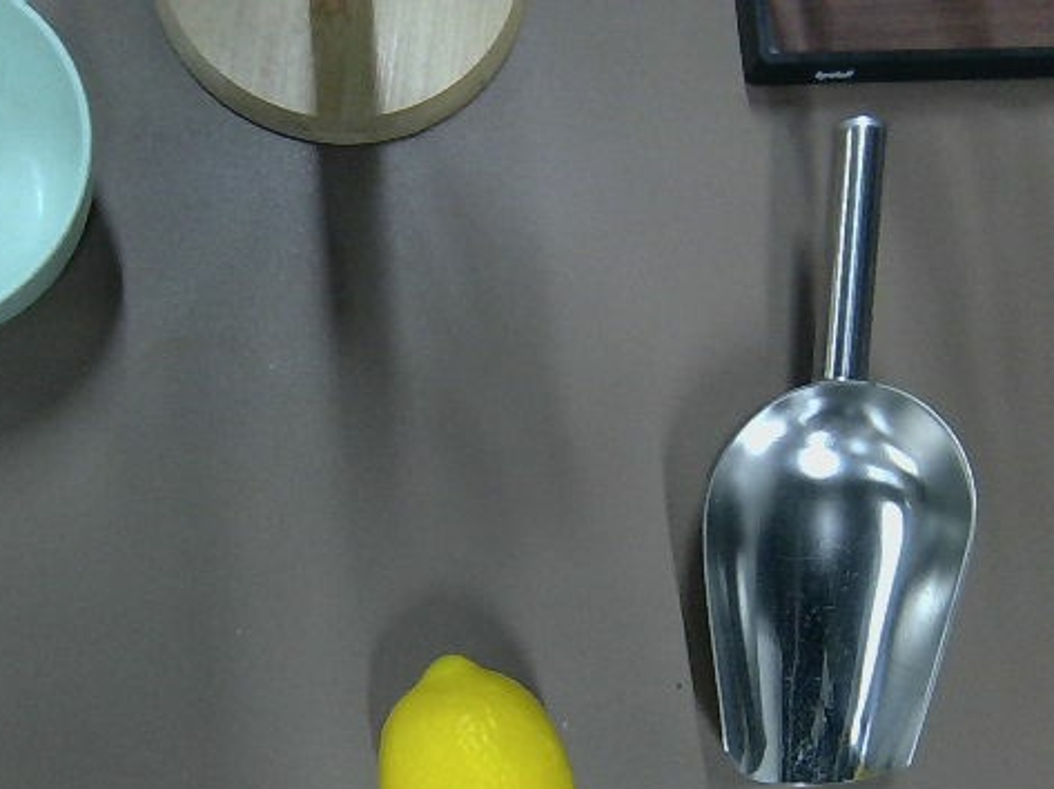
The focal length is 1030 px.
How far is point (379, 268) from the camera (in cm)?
40.1
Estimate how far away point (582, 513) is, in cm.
39.4
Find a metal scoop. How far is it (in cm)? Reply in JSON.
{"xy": [838, 518], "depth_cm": 36.9}
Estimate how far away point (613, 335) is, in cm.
40.4
